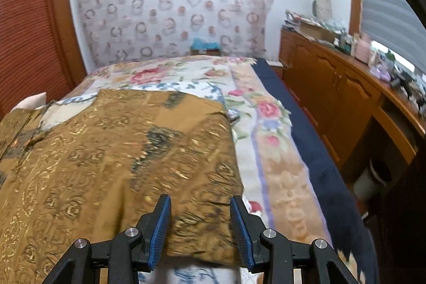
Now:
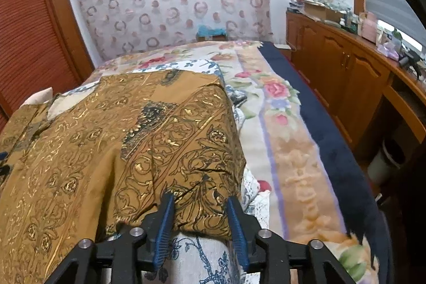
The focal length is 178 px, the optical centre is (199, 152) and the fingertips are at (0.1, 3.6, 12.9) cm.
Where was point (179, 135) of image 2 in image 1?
[187, 167]
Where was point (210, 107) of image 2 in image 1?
[217, 138]
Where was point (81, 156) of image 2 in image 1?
[82, 179]
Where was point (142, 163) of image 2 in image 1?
[152, 194]
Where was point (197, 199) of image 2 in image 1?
[212, 231]
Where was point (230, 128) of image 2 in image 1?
[235, 160]
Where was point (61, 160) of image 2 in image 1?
[60, 179]
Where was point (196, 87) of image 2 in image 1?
[201, 114]
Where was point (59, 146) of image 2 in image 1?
[57, 163]
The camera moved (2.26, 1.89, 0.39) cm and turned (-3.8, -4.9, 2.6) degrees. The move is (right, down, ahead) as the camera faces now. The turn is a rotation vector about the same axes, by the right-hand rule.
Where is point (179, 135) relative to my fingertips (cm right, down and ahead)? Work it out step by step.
Same point in image 1: (187, 167)
Lens distortion: small
Without the rotation = (187, 167) rotated by (3.8, 4.9, -2.6) degrees = (203, 155)
Parallax in x = 203 - 179 = 24 px
Pixels from centre = 203 - 199 = 4 px
Depth = (focal length × move right - pixels from centre × move ahead) / parallax = (178 × 2.26 - 4 × 0.39) / 24 = (402.28 - 1.56) / 24 = 400.72 / 24 = 16.7 cm
Right of the camera = (x - centre x) × depth / focal length = (179 - 199) × 16.7 / 178 = -1.9 cm
Down from the camera = (y - centre y) × depth / focal length = (135 - 152) × 16.7 / 178 = -1.6 cm
Offset = (right, down, depth) - fingertips = (-1.9, -1.6, 16.7) - (0.1, 3.6, 12.9) = (-2.0, -5.2, 3.8) cm
Between the fingers? no
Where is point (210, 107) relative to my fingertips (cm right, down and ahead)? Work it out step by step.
Same point in image 1: (217, 138)
Lens distortion: small
Without the rotation = (217, 138) rotated by (3.8, 4.9, -2.6) degrees = (232, 125)
Parallax in x = 232 - 210 = 22 px
Pixels from centre = 232 - 199 = 33 px
Depth = (focal length × move right - pixels from centre × move ahead) / parallax = (178 × 2.26 - 33 × 0.39) / 22 = (402.28 - 12.87) / 22 = 389.41 / 22 = 17.7 cm
Right of the camera = (x - centre x) × depth / focal length = (210 - 199) × 17.7 / 178 = 1.1 cm
Down from the camera = (y - centre y) × depth / focal length = (107 - 152) × 17.7 / 178 = -4.5 cm
Offset = (right, down, depth) - fingertips = (1.1, -4.5, 17.7) - (0.1, 3.6, 12.9) = (1.0, -8.1, 4.8) cm
Between the fingers? no
